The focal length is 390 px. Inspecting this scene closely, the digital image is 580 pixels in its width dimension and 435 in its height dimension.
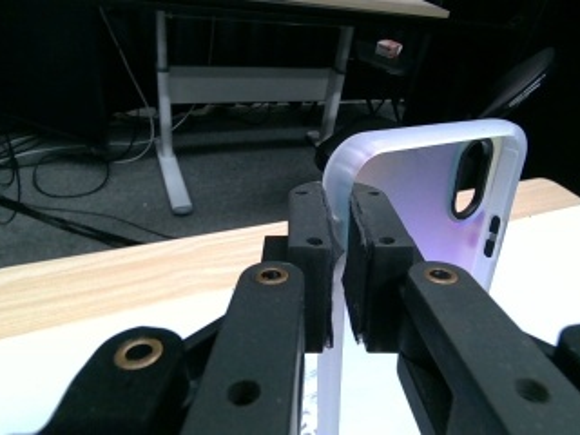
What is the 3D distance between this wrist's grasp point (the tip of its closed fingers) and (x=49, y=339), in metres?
0.275

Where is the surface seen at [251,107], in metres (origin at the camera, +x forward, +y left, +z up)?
(2.248, 0.218, 0.623)

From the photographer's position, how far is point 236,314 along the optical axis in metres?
0.065

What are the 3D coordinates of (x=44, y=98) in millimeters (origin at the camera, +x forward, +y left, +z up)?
(1423, 865, 419)

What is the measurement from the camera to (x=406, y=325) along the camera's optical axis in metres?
0.078

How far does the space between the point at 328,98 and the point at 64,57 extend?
102.2 centimetres

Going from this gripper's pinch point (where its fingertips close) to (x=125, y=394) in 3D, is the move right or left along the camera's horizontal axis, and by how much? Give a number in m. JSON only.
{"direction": "left", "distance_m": 0.037}

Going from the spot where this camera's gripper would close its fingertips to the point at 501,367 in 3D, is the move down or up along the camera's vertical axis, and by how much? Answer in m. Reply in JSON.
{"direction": "down", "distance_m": 0.018}

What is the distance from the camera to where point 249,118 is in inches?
84.10

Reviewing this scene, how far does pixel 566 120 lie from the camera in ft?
3.471

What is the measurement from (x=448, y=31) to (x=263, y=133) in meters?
1.074

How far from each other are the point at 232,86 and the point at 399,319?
1664 mm

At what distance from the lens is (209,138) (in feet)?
6.264

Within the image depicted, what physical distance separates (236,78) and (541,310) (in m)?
1.481

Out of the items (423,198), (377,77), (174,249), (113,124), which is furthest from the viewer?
(377,77)

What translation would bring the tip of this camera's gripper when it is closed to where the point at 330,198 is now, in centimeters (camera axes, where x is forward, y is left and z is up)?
(0.3, 0.4, 0.7)

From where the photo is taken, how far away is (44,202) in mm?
1398

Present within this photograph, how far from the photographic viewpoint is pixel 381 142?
11.3 centimetres

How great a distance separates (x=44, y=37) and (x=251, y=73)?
2.324 ft

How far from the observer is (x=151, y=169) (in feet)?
5.363

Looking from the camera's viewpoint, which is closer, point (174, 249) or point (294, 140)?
point (174, 249)

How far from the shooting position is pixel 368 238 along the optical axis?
8.5cm

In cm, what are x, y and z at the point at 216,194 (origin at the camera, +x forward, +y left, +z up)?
(156.5, 28.6, 8.9)

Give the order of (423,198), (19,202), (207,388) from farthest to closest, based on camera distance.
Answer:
1. (19,202)
2. (423,198)
3. (207,388)

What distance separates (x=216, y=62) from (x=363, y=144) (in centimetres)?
181.7

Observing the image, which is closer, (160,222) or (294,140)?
(160,222)
